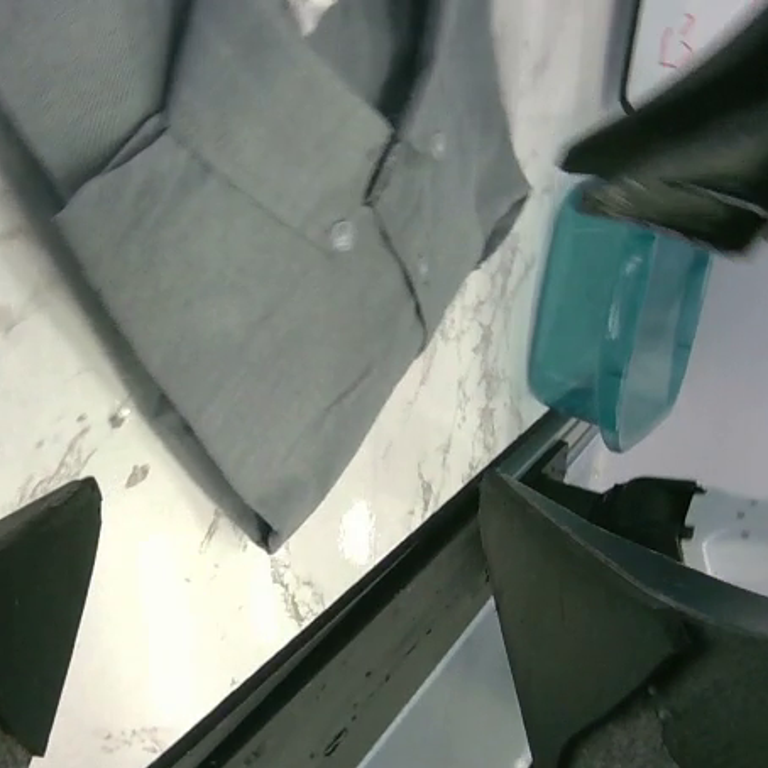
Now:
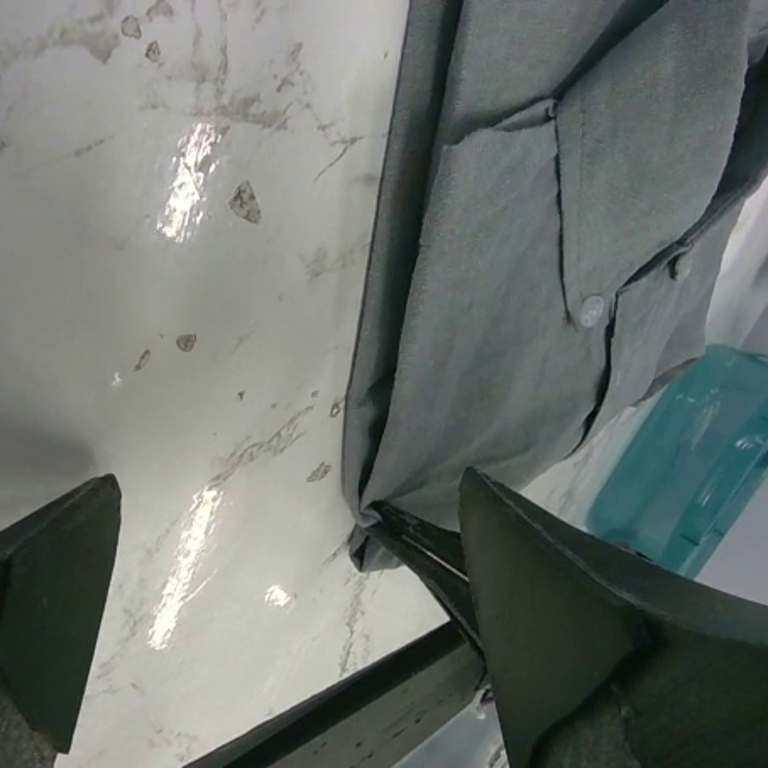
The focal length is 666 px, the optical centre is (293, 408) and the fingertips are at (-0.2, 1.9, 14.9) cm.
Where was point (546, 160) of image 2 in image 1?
[181, 163]
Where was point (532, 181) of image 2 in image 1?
[176, 186]
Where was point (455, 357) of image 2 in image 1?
[214, 341]
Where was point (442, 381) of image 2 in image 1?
[213, 365]
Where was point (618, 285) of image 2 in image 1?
[358, 201]
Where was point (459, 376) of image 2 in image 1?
[236, 351]
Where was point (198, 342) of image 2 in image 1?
out of view
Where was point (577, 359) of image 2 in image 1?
[366, 275]
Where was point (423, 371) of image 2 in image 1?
[180, 370]
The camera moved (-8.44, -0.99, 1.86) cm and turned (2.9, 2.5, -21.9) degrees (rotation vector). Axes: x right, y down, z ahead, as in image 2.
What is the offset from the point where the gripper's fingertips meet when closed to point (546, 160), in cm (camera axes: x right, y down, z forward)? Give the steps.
In image 1: (181, 163)
Lens distortion: small
Without the rotation = (181, 163) rotated by (-2.9, -2.5, 21.9) degrees = (246, 170)
Disparity in x = 246 - 546 = -300 px
Pixels from centre = 246 - 293 = -47 px
Depth = (focal length · move right - pixels from centre · move ahead) / disparity = (666 · (-8.44) - (-47) · 1.86) / (-300) = (-5621.04 - (-87.42)) / (-300) = -5533.62 / (-300) = 18.4 cm
Right of the camera = (x - centre x) · depth / focal length = (546 - 293) · 18.4 / 666 = 7.0 cm
Down from the camera = (y - centre y) · depth / focal length = (160 - 408) · 18.4 / 666 = -6.9 cm
Offset = (right, down, depth) - fingertips = (7.0, -6.9, 18.4) - (-0.2, 1.9, 14.9) = (7.2, -8.8, 3.5) cm
Between the fingers? no
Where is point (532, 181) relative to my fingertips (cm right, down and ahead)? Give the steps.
In image 1: (176, 186)
Lens distortion: small
Without the rotation = (176, 186) rotated by (-2.9, -2.5, 21.9) degrees = (233, 188)
Disparity in x = 233 - 532 = -299 px
Pixels from centre = 233 - 293 = -60 px
Depth = (focal length · move right - pixels from centre · move ahead) / disparity = (666 · (-8.44) - (-60) · 1.86) / (-299) = (-5621.04 - (-111.6)) / (-299) = -5509.44 / (-299) = 18.4 cm
Right of the camera = (x - centre x) · depth / focal length = (532 - 293) · 18.4 / 666 = 6.6 cm
Down from the camera = (y - centre y) · depth / focal length = (181 - 408) · 18.4 / 666 = -6.3 cm
Offset = (right, down, depth) - fingertips = (6.6, -6.3, 18.4) - (-0.2, 1.9, 14.9) = (6.8, -8.2, 3.5) cm
Between the fingers? no
